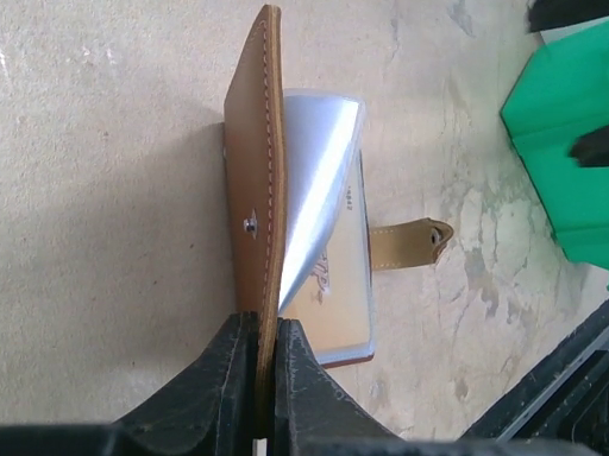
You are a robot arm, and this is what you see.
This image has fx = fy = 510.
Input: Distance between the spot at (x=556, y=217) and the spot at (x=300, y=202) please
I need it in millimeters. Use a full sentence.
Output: The Euclidean distance from the spot at (x=556, y=217) to the spot at (x=300, y=202) measures 319 mm.
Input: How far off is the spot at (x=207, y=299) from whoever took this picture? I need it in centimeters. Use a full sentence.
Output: The spot at (x=207, y=299) sits 18.9 cm from the camera.
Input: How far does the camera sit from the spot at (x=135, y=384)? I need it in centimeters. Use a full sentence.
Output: The spot at (x=135, y=384) appears at a camera distance of 16.6 cm.
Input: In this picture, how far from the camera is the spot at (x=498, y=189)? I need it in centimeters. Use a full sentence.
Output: The distance from the camera to the spot at (x=498, y=189) is 35.6 cm.
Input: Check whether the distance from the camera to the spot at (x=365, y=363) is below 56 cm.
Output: yes
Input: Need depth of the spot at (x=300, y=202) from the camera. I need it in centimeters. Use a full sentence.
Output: In camera coordinates, the spot at (x=300, y=202) has a depth of 14.7 cm.
